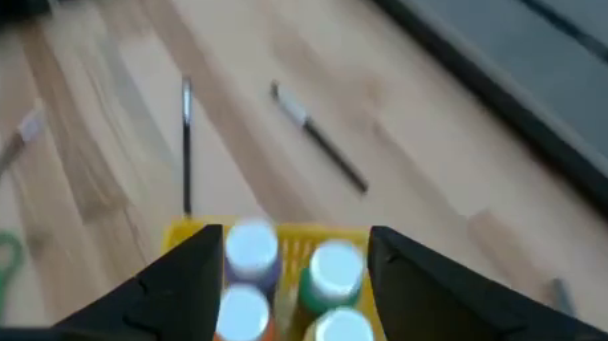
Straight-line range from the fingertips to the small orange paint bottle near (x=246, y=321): 10 centimetres.
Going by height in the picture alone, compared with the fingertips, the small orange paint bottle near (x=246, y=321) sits lower.
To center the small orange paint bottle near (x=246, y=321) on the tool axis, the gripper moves 2 centimetres left and 8 centimetres down.
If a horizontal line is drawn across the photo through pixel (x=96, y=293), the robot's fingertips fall above it.
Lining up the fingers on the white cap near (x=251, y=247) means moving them 1 centimetre to the left and 6 centimetres down.
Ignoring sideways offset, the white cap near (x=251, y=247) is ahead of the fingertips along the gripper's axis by 9 centimetres.
